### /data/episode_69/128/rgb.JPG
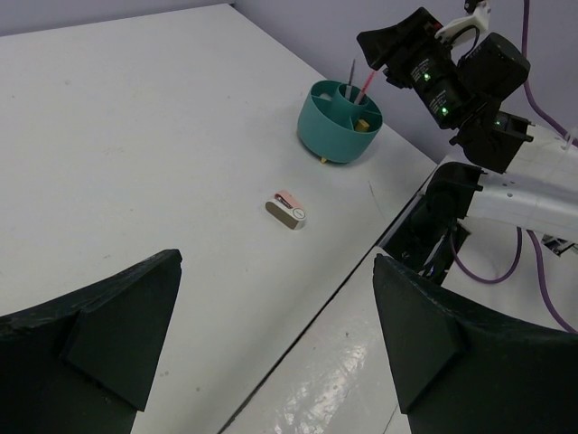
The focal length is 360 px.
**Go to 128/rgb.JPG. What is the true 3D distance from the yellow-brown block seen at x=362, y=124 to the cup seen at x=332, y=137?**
Approx. 8.0 centimeters.

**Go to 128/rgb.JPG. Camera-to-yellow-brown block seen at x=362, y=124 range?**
Approx. 66.0 centimeters.

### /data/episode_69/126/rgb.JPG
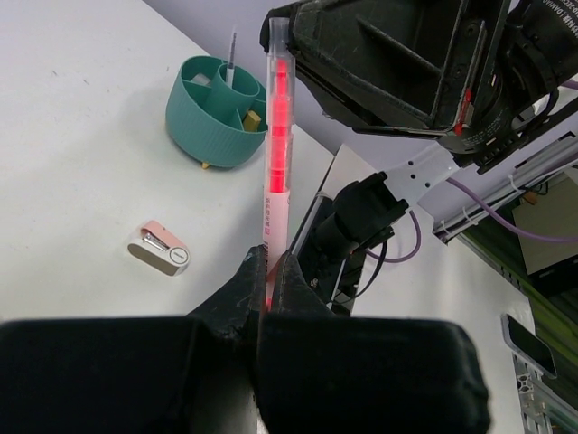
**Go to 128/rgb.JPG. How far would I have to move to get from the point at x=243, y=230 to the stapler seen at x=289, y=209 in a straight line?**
Approx. 7.9 centimeters.

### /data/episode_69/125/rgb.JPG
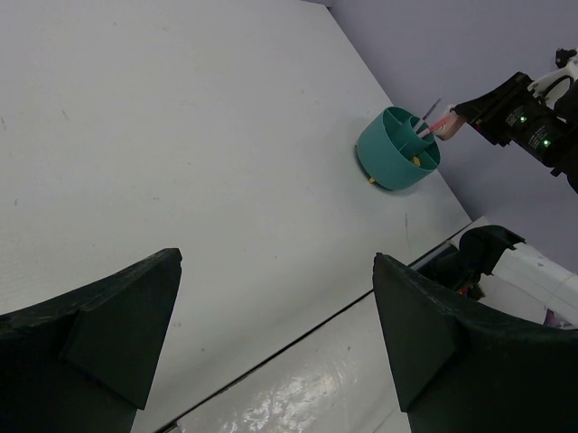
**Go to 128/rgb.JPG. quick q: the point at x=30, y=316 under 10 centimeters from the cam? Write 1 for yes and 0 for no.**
1

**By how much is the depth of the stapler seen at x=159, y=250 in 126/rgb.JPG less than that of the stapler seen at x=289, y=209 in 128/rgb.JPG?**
16.6 centimeters.

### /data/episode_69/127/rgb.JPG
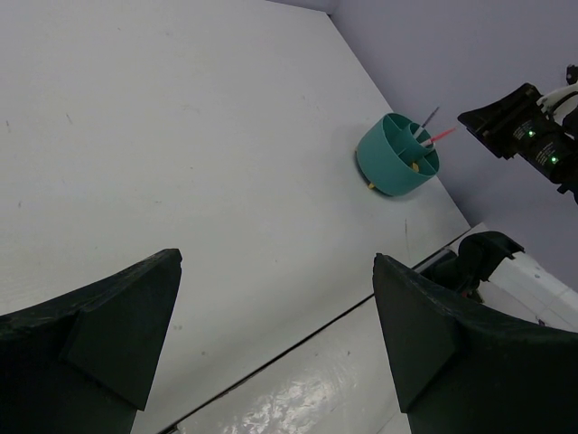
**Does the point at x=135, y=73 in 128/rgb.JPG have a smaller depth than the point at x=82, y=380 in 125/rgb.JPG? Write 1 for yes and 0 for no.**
0

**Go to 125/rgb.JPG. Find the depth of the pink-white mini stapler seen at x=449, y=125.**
Approx. 61.2 centimeters.

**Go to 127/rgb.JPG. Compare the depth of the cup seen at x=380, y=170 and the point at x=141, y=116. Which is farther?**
The cup seen at x=380, y=170.

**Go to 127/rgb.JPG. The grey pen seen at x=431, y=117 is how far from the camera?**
Approx. 86.8 centimeters.

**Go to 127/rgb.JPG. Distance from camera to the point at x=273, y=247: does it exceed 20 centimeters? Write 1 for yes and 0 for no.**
1

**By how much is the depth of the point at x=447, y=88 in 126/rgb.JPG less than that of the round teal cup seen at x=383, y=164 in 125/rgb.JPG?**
48.9 centimeters.

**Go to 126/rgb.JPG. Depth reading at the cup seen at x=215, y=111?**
Approx. 47.8 centimeters.

